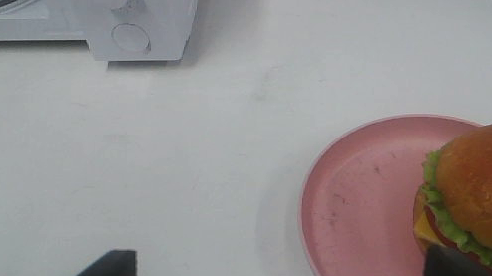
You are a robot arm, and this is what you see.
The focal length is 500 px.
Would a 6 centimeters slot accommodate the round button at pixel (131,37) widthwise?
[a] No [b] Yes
[b] Yes
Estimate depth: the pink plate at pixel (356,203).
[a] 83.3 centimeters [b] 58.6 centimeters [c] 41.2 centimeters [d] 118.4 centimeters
[c] 41.2 centimeters
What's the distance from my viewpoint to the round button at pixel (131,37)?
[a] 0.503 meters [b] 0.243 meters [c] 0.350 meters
[a] 0.503 meters
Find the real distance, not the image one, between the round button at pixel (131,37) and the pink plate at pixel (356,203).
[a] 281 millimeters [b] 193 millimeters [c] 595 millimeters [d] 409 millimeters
[a] 281 millimeters
